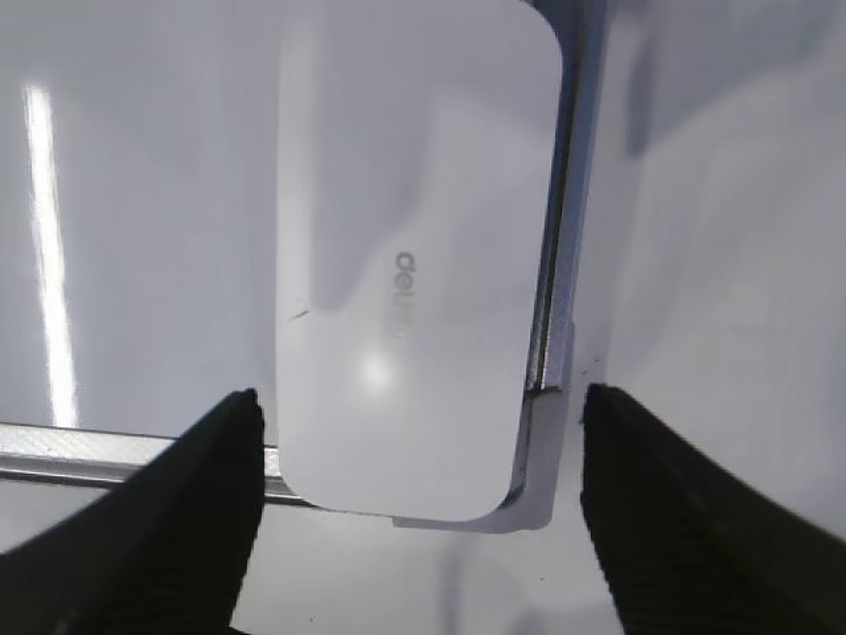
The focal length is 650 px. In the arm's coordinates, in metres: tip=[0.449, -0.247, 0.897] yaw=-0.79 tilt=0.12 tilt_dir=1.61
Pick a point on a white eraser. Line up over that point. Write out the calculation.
White eraser: at (411, 253)
Spot straight below the gripper: (430, 347)
Gap right in the picture ≈ -0.005 m
Gap up in the picture ≈ 0.023 m
Picture right, in the arm's axes = (cos(yaw), sin(yaw)) = (cos(-0.79), sin(-0.79)) = (0.704, -0.710)
Picture up, in the arm's axes = (-sin(yaw), cos(yaw)) = (0.710, 0.704)
Move = gap right * picture right + gap up * picture up = -0.005 * (0.704, -0.710) + 0.023 * (0.710, 0.704) = (0.013, 0.020) m
Goal = tip + move = (0.449, -0.247) + (0.013, 0.020) = (0.462, -0.227) m
Length of the move = sqrt(0.013^2 + 0.020^2) = 0.024 m
Lined up to begin with (within 0.02 m)? 0.024 >= 0.02, so no
